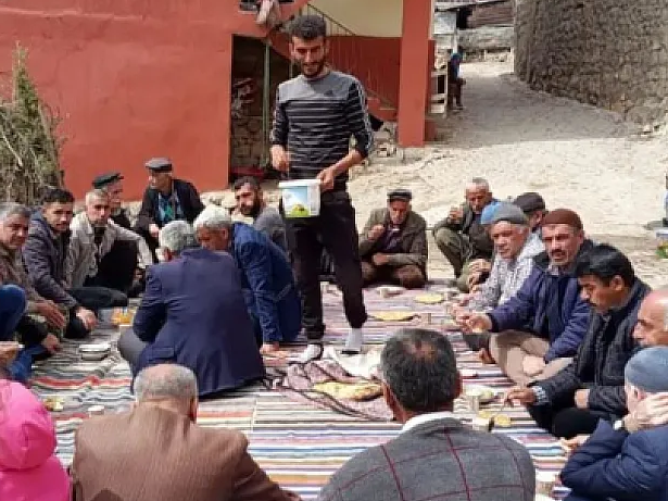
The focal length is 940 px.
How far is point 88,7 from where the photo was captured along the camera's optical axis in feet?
48.0

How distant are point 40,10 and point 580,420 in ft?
40.7

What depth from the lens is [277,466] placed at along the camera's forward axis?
14.3ft

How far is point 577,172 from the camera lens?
15764 millimetres

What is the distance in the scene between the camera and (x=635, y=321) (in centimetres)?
414

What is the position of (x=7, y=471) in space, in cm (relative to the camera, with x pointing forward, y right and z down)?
(266, -93, 63)

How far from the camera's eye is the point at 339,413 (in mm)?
5053

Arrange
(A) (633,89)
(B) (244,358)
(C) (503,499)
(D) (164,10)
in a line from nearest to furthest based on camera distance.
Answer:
(C) (503,499) < (B) (244,358) < (D) (164,10) < (A) (633,89)

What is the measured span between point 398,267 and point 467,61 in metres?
26.6

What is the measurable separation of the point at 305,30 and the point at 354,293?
1.65 metres

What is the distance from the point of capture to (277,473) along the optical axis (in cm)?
427

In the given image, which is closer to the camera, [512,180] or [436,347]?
[436,347]

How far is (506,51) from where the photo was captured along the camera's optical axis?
1340 inches

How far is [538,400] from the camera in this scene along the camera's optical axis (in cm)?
456

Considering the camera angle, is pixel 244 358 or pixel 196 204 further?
pixel 196 204

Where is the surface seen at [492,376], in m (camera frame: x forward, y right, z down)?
(5.68, 0.95, 0.75)

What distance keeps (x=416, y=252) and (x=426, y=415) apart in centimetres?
578

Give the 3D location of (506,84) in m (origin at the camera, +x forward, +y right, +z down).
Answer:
(26.58, 4.84, -4.66)

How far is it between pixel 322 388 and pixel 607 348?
5.51ft

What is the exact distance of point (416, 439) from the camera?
230 centimetres

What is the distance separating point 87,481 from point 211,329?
2.36 metres

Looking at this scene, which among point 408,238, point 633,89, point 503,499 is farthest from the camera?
point 633,89
